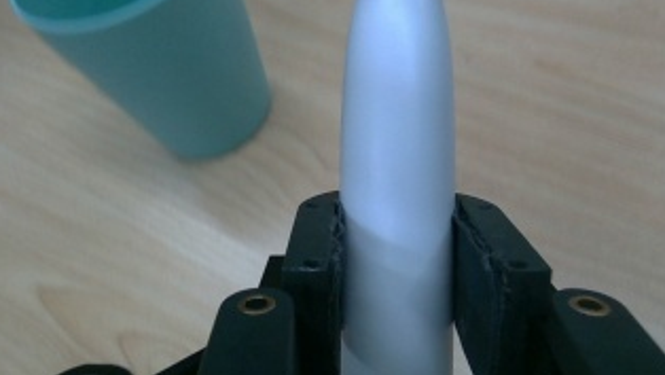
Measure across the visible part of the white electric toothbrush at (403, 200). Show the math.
Physical size ≈ 2.3 cm
Edge pixels: (341, 200), (453, 201)
Size in pixels = √((453 - 341)² + (201 - 200)²) = 112 px
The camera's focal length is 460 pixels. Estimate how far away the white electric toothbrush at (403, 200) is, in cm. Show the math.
Depth = focal length × physical size / size in pixels = 460 × 2.3 / 112 = 9.4 cm
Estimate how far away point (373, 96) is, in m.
0.09
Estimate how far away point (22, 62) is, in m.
0.32
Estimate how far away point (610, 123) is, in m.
0.23
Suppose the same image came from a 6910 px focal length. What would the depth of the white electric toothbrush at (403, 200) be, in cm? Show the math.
Depth = focal length × physical size / size in pixels = 6910 × 2.3 / 112 = 141.9 cm
